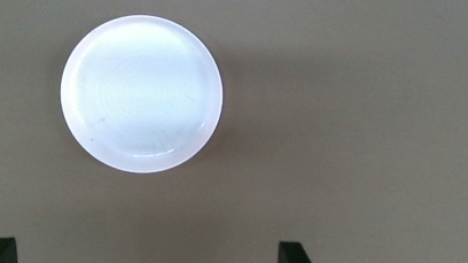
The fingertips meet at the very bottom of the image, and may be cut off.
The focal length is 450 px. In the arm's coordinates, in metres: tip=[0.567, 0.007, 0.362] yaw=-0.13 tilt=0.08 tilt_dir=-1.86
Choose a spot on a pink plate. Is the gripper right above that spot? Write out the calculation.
Pink plate: at (141, 94)
Going straight down, the gripper lands at: (172, 81)
Offset right in the image ≈ -0.036 m
Offset up in the image ≈ -0.016 m
Image right, in the arm's axes = (cos(yaw), sin(yaw)) = (cos(-0.13), sin(-0.13)) = (0.992, -0.130)
Image up, in the arm's axes = (-sin(yaw), cos(yaw)) = (0.130, 0.992)
Move = offset right · image right + offset up · image up = -0.036 · (0.992, -0.130) + (-0.016) · (0.130, 0.992) = (-0.038, -0.011) m
New position = tip + move = (0.567, 0.007) + (-0.038, -0.011) = (0.529, -0.004) m
Distance to move = √((-0.038)² + (-0.011)²) = 0.040 m
Lined up (within 0.02 m)? 0.040 ≥ 0.02, so no
